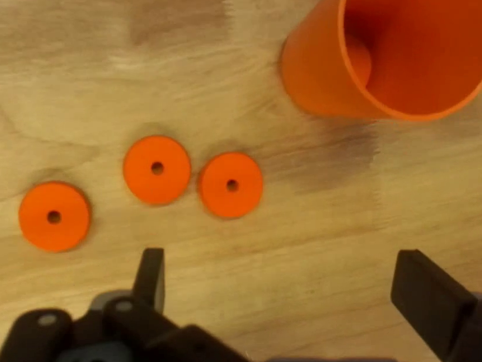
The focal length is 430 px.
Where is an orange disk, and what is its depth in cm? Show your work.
Pixel: (53, 209)
Opposite edges: (19, 216), (90, 216)
Span in pixels = 90 − 19 = 71 px
Real span ≈ 3.5 cm
Depth = focal length × real span ÷ span in pixels = 430 × 3.5 ÷ 71 = 21.2 cm
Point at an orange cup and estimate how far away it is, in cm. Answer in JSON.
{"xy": [385, 59], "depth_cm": 24.3}
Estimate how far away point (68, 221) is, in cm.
22.5
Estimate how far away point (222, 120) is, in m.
0.25
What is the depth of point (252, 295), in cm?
26.3
